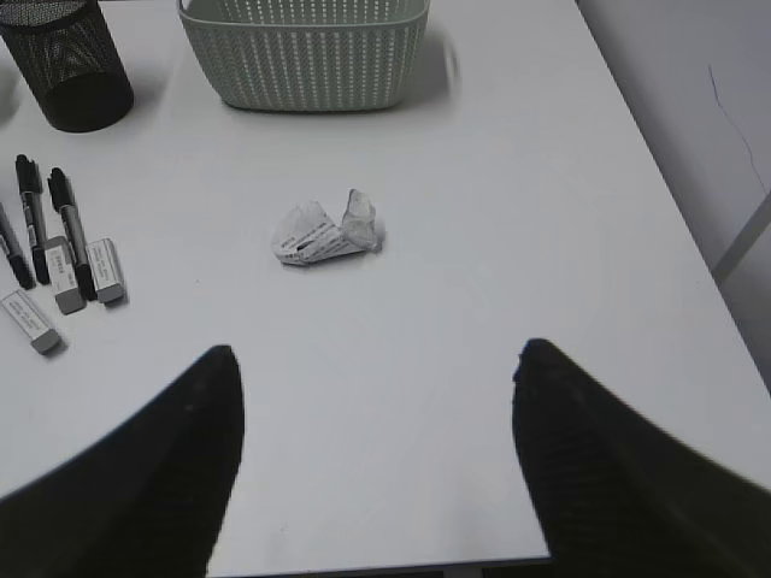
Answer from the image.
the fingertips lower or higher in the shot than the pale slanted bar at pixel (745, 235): lower
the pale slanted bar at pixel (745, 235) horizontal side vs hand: right
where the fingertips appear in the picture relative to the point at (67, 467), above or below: above
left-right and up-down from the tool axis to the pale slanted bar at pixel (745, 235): right by 27.4 centimeters; down by 8.8 centimeters
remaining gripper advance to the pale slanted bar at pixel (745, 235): 30.5 centimeters
